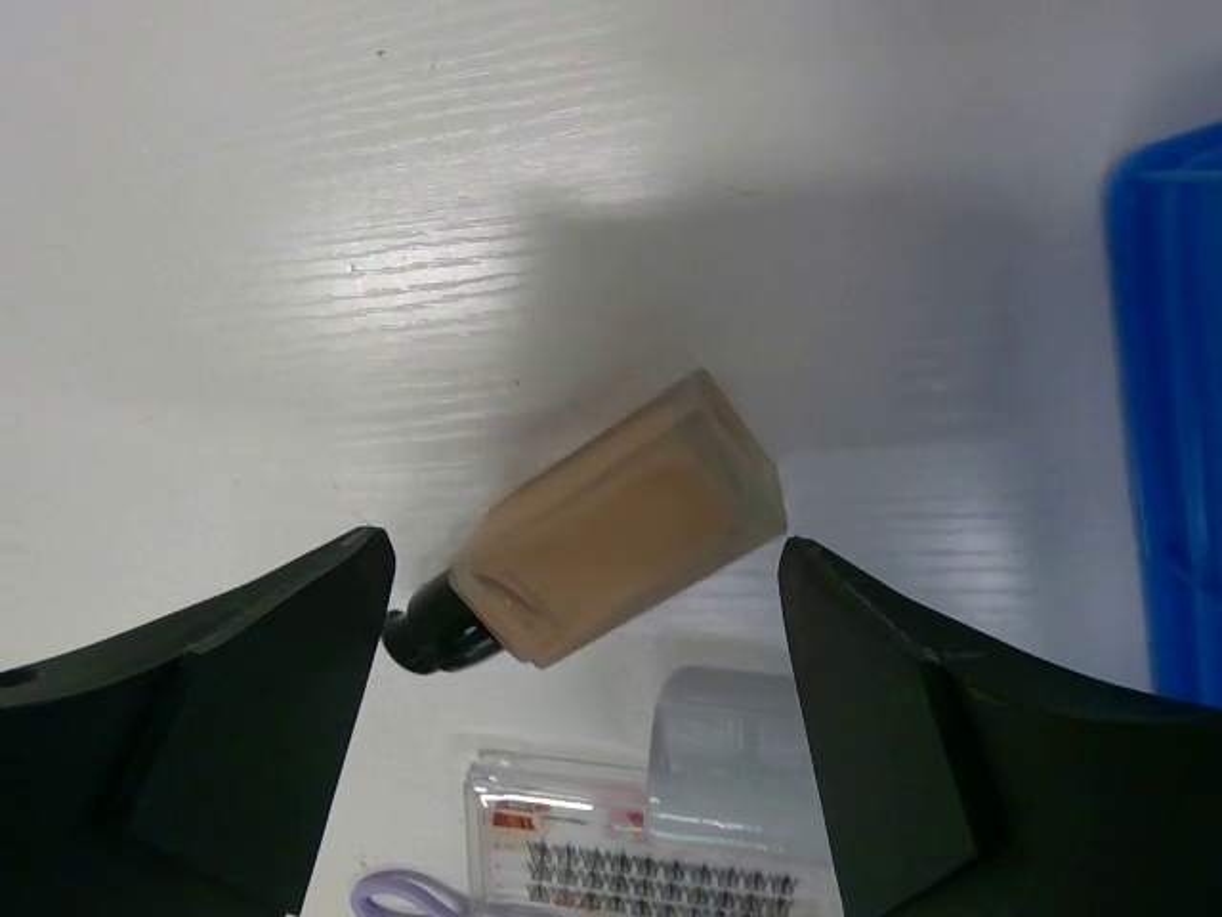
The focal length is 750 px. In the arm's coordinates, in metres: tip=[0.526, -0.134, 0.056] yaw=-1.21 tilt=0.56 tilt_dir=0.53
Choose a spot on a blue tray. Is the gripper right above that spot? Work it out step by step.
Blue tray: pixel (1165, 195)
Where the gripper would land: (583, 539)
Error right in the image ≈ 0.103 m
Error up in the image ≈ 0.068 m
Image right, in the arm's axes = (cos(yaw), sin(yaw)) = (cos(-1.21), sin(-1.21)) = (0.353, -0.936)
Image up, in the arm's axes = (-sin(yaw), cos(yaw)) = (0.936, 0.353)
Move = error right × image right + error up × image up = 0.103 × (0.353, -0.936) + 0.068 × (0.936, 0.353) = (0.100, -0.072) m
Target = tip + move = (0.526, -0.134) + (0.100, -0.072) = (0.626, -0.206) m
Distance to move = √(0.100² + (-0.072)²) = 0.123 m
Lined up (within 0.02 m)? 0.123 ≥ 0.02, so no
